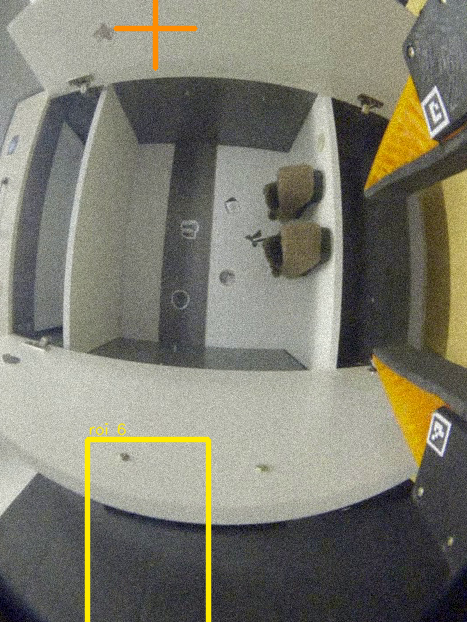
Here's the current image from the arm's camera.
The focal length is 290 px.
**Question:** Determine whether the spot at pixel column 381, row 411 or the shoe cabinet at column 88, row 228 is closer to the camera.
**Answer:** the spot at pixel column 381, row 411

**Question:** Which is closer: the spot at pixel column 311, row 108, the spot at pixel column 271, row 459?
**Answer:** the spot at pixel column 271, row 459

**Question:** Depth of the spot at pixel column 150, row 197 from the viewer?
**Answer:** 600 mm

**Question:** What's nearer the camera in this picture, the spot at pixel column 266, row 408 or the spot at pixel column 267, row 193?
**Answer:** the spot at pixel column 266, row 408

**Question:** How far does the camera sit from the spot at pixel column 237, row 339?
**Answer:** 640 mm

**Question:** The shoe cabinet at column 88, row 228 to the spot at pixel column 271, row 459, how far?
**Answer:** 460 mm

